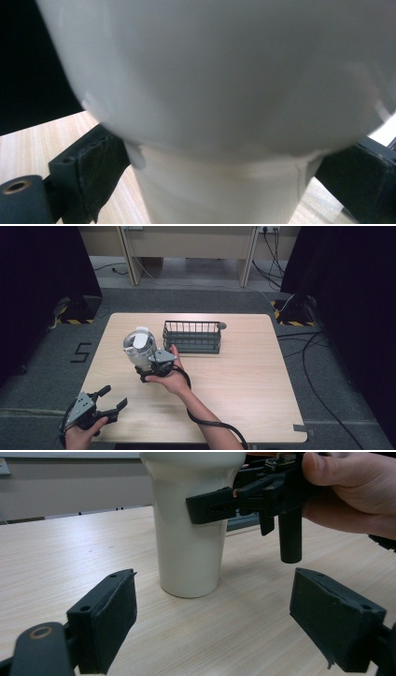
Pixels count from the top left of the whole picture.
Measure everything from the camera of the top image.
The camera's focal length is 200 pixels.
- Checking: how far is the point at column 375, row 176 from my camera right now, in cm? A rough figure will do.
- 6 cm from the camera.
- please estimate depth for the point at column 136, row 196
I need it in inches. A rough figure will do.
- It's 7 in away.
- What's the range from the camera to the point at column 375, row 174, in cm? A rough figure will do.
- 6 cm from the camera.
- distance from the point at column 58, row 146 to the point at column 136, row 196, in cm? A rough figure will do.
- roughly 13 cm
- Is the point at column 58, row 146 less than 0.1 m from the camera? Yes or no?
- No
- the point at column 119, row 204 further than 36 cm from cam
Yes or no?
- No
